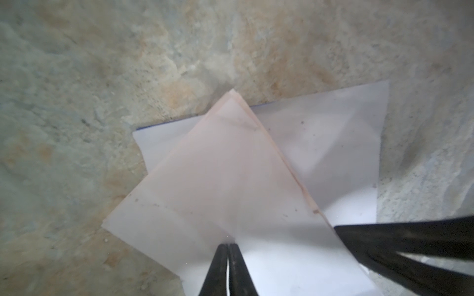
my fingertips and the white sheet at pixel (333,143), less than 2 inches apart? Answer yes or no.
No.
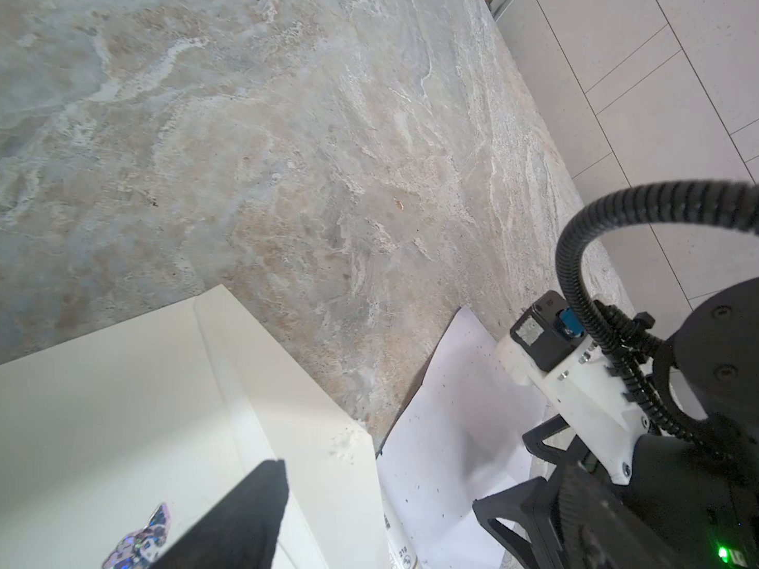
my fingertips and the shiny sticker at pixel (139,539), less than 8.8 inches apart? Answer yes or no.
Yes.
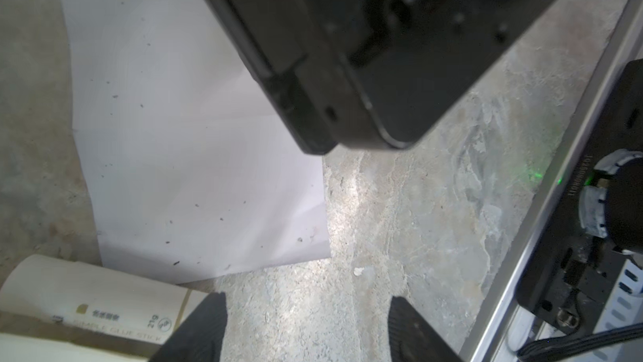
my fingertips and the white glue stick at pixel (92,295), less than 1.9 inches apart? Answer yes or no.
No.
